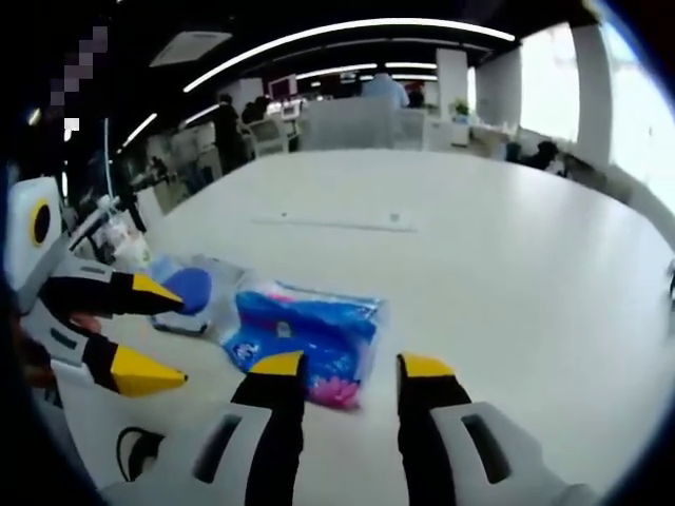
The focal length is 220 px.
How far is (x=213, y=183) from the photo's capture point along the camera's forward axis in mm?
716

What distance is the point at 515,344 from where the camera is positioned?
15.6 cm

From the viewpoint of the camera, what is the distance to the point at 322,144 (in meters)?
1.079

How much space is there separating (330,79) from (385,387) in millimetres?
3524

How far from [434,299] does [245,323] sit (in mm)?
187

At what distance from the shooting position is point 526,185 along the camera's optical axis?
46.3 cm

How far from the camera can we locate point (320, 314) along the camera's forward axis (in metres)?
0.178

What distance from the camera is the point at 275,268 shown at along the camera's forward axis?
280mm

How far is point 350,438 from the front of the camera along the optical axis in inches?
4.77

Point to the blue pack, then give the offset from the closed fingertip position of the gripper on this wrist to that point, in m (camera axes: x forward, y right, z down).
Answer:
[306, 332], offset (0.050, -0.045, 0.008)

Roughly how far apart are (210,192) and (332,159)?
0.436 meters

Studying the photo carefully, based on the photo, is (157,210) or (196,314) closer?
(196,314)

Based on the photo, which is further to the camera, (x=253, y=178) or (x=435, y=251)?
(x=253, y=178)

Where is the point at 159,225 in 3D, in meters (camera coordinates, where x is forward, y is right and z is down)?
(0.492, -0.562, -0.096)

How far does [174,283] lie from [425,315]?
1.080ft

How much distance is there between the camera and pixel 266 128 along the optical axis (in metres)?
2.199

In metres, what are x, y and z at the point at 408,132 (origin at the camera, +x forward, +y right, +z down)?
(1.695, 0.542, -1.095)

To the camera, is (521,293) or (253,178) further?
(253,178)
